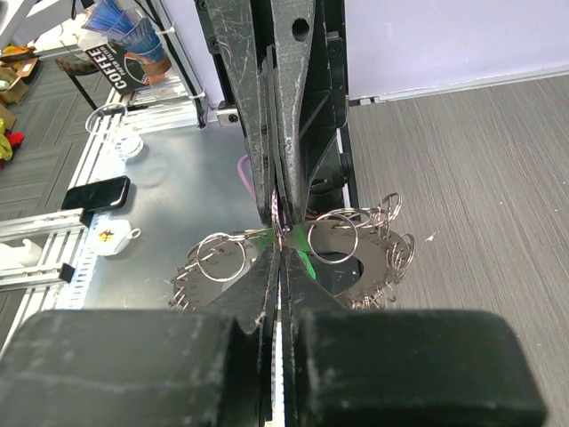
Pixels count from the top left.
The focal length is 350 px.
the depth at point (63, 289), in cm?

around 60.2 cm

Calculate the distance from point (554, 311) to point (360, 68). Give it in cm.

around 53.6 cm

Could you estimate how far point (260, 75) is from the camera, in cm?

around 14.9 cm

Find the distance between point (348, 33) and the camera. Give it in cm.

around 64.9 cm

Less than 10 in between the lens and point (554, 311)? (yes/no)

no

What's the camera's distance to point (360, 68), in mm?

around 711 mm

